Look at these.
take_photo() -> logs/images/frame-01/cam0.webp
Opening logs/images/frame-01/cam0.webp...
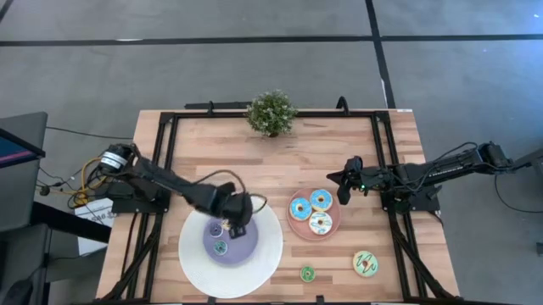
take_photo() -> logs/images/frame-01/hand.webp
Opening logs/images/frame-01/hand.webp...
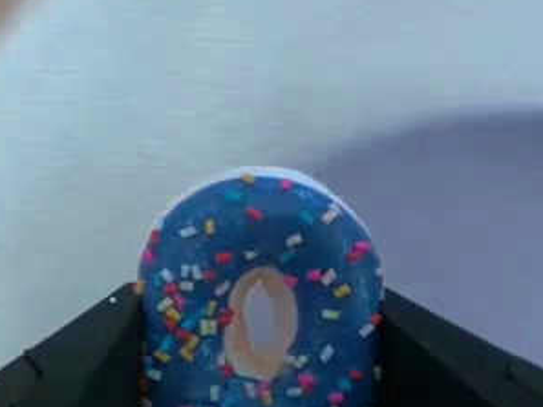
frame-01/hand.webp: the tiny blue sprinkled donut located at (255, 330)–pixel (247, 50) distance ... 8.0 cm
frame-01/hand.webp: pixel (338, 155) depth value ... 14.9 cm
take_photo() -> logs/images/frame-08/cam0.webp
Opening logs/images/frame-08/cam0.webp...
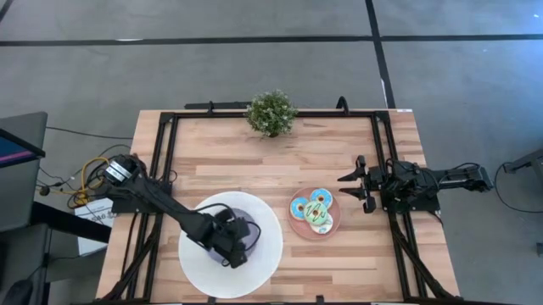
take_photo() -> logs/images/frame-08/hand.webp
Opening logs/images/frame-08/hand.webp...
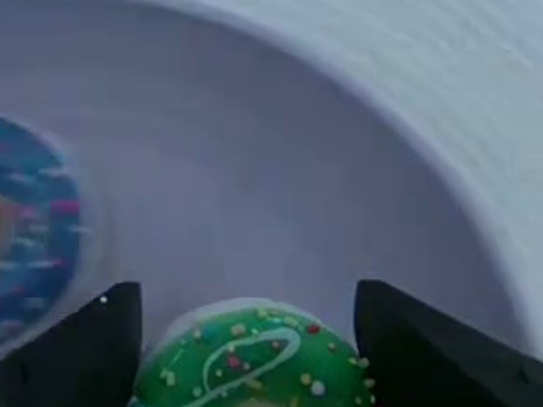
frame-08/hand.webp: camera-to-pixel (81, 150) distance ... 12.8 cm
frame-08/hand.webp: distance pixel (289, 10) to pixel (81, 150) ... 6.2 cm
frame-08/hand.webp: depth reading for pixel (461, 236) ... 14.3 cm
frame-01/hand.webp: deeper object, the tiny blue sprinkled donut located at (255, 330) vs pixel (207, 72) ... pixel (207, 72)
